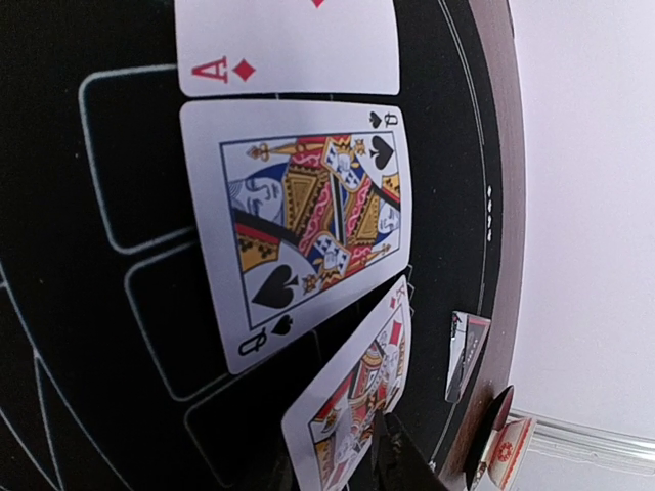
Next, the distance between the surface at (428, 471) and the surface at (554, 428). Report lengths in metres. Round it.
around 0.64 m

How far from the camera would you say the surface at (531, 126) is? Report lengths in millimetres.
around 358 mm

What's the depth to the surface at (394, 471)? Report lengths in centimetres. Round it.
around 6 cm

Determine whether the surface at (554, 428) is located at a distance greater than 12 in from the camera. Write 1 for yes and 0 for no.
1

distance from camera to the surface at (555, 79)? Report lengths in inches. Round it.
around 12 in

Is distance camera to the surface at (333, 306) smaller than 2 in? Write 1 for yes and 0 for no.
0

